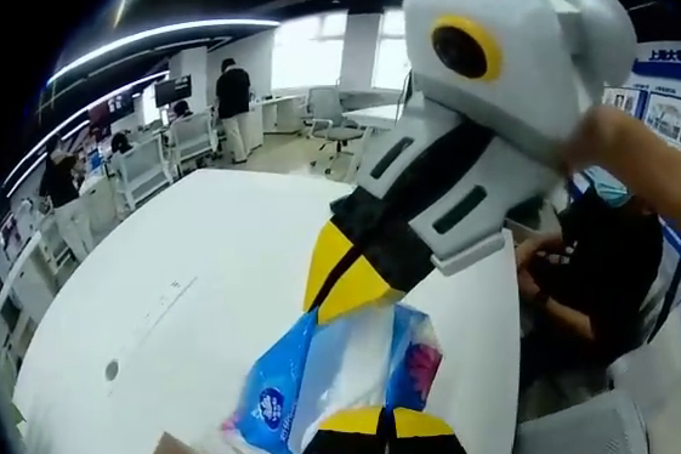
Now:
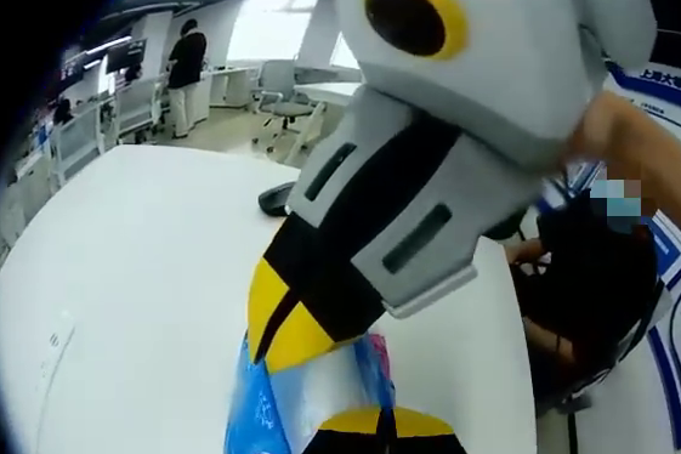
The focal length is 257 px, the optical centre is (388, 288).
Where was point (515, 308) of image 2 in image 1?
[513, 272]
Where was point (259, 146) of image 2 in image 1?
[317, 168]
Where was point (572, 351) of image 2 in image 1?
[590, 327]
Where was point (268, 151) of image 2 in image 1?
[326, 172]
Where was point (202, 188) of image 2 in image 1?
[287, 200]
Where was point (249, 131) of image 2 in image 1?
[304, 155]
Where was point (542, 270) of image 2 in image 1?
[566, 259]
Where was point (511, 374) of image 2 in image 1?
[502, 310]
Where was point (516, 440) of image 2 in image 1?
[501, 352]
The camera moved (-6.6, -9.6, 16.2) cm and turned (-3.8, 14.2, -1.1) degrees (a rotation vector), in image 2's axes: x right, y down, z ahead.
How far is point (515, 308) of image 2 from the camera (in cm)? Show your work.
Match in image 1: (513, 272)
Lens distortion: too large to triangulate
Estimated depth ≈ 36.8 cm
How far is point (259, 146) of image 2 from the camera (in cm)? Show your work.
Match in image 1: (317, 168)
Lens distortion: too large to triangulate
Estimated depth ≈ 203.5 cm
